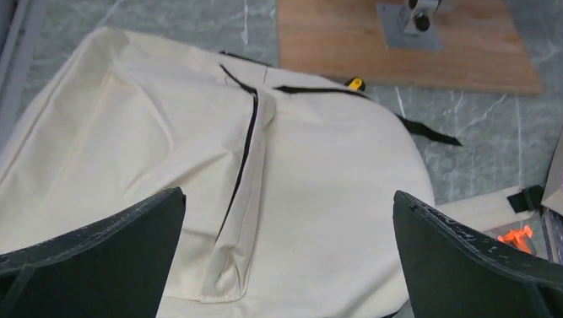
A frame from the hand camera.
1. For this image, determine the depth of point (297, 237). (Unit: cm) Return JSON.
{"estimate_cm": 34.8}
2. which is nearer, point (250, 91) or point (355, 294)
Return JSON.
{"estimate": "point (355, 294)"}
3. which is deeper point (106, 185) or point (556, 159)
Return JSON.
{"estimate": "point (556, 159)"}
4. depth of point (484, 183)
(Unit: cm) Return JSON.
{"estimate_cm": 49.4}
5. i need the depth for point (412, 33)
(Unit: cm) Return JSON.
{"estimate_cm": 57.4}
